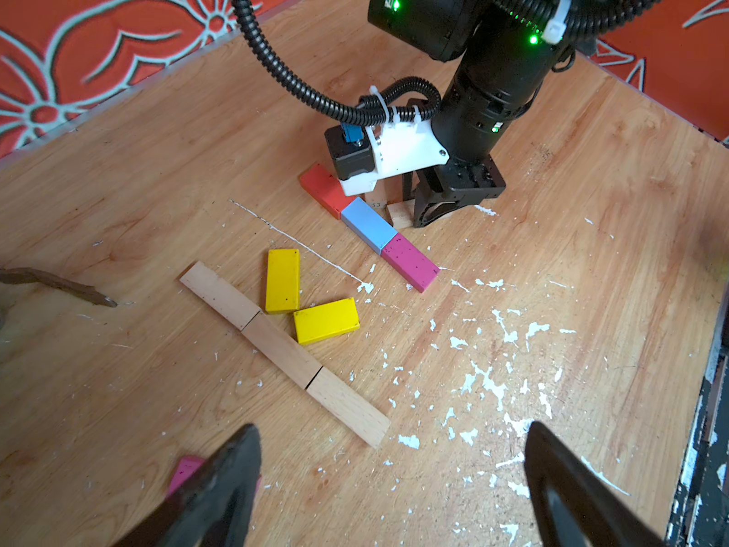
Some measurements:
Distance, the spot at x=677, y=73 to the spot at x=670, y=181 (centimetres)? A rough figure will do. 25 centimeters
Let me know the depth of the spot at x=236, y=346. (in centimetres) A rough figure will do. 30 centimeters
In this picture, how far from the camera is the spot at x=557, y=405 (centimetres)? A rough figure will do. 29 centimeters
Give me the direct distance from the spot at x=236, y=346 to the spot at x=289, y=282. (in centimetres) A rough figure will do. 7 centimeters
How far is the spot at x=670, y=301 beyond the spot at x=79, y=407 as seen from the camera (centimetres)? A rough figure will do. 6 centimeters
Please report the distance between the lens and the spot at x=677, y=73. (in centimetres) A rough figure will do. 48 centimeters
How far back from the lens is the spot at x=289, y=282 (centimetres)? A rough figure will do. 31 centimeters
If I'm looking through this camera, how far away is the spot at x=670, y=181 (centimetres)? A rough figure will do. 40 centimeters
